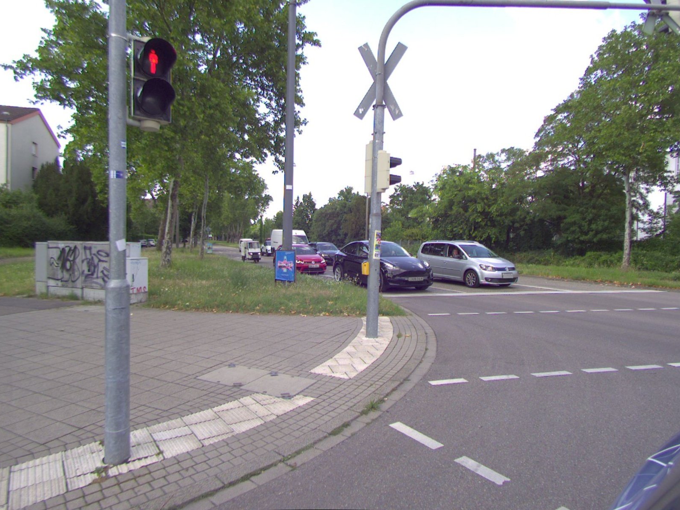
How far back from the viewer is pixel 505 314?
30.6ft

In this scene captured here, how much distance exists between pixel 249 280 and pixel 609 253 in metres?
27.4

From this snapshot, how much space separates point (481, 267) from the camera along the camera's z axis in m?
14.8

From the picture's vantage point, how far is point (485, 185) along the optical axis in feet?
127

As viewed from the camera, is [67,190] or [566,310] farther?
[67,190]

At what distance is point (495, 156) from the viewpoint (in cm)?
3825

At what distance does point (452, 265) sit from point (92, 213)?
43.2 m

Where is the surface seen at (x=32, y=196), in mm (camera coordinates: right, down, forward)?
(-29065, -5358, 38598)

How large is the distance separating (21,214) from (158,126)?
137 feet

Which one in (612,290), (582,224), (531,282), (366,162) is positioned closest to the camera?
(366,162)

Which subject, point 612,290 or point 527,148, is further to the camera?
point 527,148

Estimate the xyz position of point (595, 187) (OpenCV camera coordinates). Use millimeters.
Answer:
(19704, -5021, 33450)

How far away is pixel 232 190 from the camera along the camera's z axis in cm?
4794

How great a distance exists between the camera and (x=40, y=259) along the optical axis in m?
10.6

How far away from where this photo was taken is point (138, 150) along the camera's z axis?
41.2 feet

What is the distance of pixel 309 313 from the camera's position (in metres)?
8.93

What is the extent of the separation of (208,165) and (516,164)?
23.0m

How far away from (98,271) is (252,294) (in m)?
3.77

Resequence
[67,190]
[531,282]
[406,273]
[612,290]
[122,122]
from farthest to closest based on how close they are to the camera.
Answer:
[67,190]
[531,282]
[612,290]
[406,273]
[122,122]

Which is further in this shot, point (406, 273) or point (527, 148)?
point (527, 148)

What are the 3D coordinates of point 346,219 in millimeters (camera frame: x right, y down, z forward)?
(1122, -5995, 74072)

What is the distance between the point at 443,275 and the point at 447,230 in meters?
23.7

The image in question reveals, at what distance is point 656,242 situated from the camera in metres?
31.4
